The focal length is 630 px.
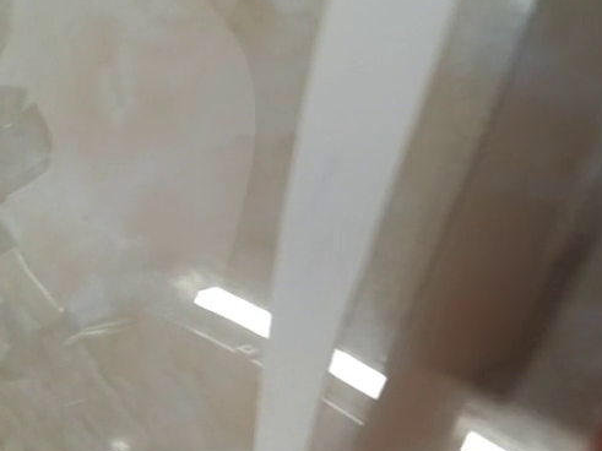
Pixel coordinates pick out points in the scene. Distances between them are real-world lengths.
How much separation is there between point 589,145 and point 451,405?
5.3cm

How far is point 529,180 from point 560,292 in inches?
0.74

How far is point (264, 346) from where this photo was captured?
0.449ft

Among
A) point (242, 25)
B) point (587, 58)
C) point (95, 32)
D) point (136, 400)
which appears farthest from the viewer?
point (136, 400)

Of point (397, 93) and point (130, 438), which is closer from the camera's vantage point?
point (397, 93)

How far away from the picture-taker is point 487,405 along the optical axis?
0.109m

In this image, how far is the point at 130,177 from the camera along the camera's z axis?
151 mm

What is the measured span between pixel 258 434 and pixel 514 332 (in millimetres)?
69

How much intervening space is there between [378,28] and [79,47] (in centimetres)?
8.5

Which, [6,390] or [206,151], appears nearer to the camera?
[206,151]

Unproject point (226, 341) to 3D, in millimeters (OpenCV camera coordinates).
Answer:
(-17, 27, 143)

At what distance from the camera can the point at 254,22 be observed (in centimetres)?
12.1

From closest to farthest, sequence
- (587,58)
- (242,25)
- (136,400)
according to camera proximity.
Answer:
(587,58) < (242,25) < (136,400)

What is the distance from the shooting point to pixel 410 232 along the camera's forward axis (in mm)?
111

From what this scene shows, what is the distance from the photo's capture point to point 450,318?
4.31 inches

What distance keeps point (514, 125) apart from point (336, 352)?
0.057 meters

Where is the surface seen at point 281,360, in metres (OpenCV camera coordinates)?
(-0.004, 0.030, 0.135)

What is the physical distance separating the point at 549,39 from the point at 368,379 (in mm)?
72

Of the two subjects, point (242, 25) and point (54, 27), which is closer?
point (242, 25)

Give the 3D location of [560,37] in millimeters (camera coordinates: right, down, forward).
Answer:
(40, -29, 90)

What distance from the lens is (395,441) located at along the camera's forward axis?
0.122 m

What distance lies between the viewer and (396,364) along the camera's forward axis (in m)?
0.118

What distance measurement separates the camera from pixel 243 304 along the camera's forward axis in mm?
138
